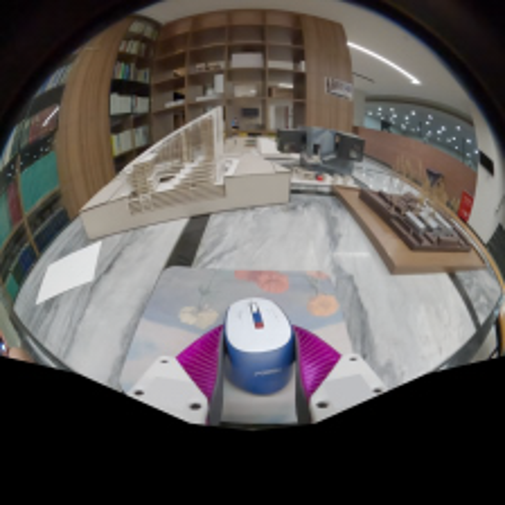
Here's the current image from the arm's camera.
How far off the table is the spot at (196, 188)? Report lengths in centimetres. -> about 6.7 cm
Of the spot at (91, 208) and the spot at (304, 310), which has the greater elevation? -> the spot at (91, 208)
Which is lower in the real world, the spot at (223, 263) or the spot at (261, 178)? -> the spot at (223, 263)
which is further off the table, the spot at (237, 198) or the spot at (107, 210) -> the spot at (107, 210)
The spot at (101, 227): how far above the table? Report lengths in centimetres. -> about 2.5 cm
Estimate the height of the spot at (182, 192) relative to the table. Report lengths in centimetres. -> about 6.3 cm
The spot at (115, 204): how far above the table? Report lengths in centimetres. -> about 7.3 cm
